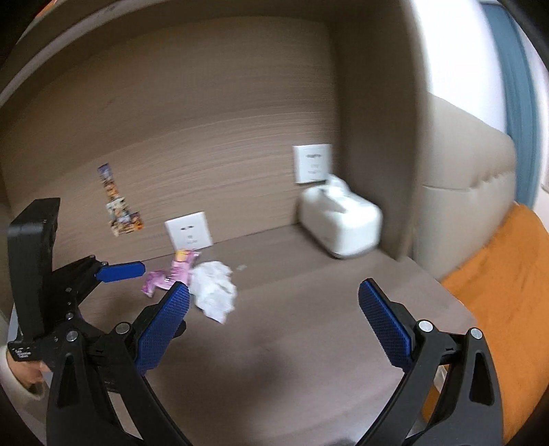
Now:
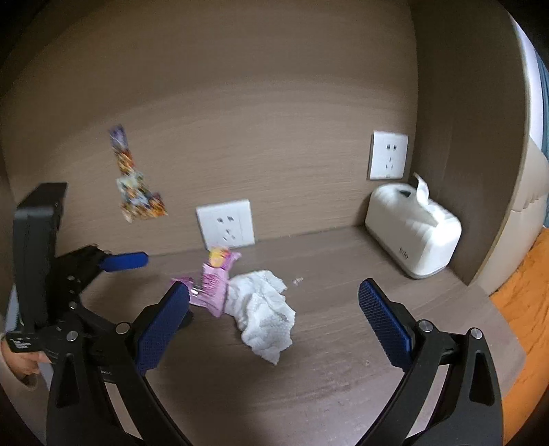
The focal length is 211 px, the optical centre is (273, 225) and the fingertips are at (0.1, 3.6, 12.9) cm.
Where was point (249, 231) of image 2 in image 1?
[206, 235]
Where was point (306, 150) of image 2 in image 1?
[242, 168]
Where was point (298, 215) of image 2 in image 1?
[243, 219]
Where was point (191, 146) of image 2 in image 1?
[158, 175]
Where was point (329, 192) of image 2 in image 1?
[265, 199]
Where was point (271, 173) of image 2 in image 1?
[218, 189]
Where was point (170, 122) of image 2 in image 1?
[142, 158]
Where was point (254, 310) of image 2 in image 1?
[211, 293]
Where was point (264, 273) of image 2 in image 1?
[216, 264]
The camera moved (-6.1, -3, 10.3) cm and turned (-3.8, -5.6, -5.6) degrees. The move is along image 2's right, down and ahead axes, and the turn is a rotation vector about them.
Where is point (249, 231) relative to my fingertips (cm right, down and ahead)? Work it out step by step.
In image 1: (206, 235)
Lens distortion: too large to triangulate
Depth by eye: about 36.0 cm
Right of the camera = (x - centre x) * depth / focal length = (249 - 273) * 36.0 / 211 = -4.1 cm
Down from the camera = (y - centre y) * depth / focal length = (231 - 225) * 36.0 / 211 = 1.0 cm
Offset = (right, down, depth) - fingertips = (-4.1, 1.0, 36.0) - (0.1, 3.6, 12.9) = (-4.2, -2.6, 23.1) cm
Is that point where the fingertips would close? no
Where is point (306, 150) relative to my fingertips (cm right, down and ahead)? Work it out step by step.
In image 1: (242, 168)
Lens distortion: too large to triangulate
Depth by eye: about 31.1 cm
Right of the camera: about 5.1 cm
Down from the camera: about -11.8 cm
Offset = (right, down, depth) - fingertips = (5.1, -11.8, 31.1) - (0.1, 3.6, 12.9) = (5.0, -15.4, 18.2) cm
Is that point where the fingertips would close? no
